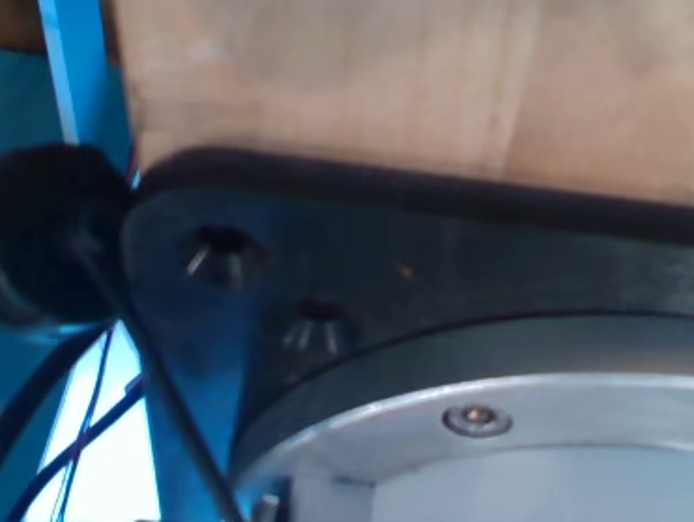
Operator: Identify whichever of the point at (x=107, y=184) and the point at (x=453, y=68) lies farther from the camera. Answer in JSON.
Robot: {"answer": "point at (x=107, y=184)"}
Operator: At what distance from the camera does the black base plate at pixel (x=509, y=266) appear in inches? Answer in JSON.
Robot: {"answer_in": 5.2}
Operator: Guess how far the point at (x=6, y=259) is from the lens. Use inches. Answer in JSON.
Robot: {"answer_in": 5.5}
